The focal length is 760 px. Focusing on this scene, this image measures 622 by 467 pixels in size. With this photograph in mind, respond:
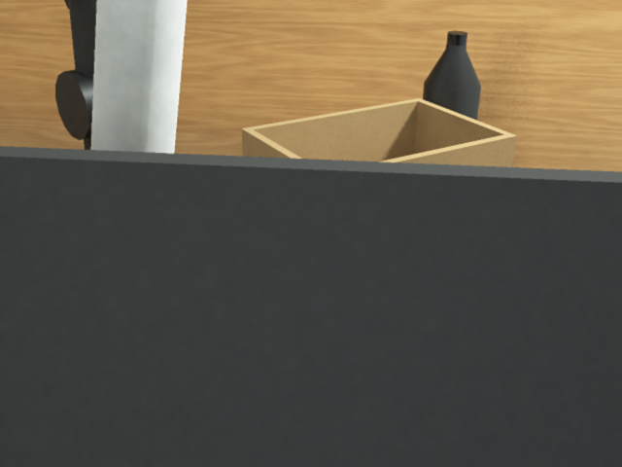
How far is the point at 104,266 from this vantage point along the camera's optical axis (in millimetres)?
553

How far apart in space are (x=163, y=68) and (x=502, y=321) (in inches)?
13.90

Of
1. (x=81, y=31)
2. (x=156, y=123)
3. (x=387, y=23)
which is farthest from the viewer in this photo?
(x=387, y=23)

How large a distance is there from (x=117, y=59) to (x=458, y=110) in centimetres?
63.9

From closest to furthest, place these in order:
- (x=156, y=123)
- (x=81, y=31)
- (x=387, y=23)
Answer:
1. (x=156, y=123)
2. (x=81, y=31)
3. (x=387, y=23)

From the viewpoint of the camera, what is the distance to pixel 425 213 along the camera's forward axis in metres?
0.517

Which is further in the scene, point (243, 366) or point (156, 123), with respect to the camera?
point (156, 123)

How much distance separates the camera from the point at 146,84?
65.3 centimetres

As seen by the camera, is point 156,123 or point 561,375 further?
point 156,123

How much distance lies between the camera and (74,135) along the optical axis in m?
1.208

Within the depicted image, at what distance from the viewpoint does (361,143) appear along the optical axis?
1.103m

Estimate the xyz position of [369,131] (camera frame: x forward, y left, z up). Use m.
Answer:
(1.104, -0.085, 0.148)

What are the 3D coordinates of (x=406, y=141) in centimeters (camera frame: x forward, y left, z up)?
(114.9, -14.5, 13.9)

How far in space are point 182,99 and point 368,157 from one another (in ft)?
1.963

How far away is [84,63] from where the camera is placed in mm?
1156

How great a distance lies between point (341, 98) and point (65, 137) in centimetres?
59.9

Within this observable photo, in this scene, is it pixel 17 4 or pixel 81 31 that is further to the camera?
pixel 17 4

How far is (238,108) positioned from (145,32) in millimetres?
945

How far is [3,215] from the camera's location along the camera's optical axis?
54.1cm

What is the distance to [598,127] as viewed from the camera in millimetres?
1538

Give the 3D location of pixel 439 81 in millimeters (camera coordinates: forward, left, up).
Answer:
(1146, -194, 230)

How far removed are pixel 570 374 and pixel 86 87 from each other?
856 mm

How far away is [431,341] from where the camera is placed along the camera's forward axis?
56.2 centimetres
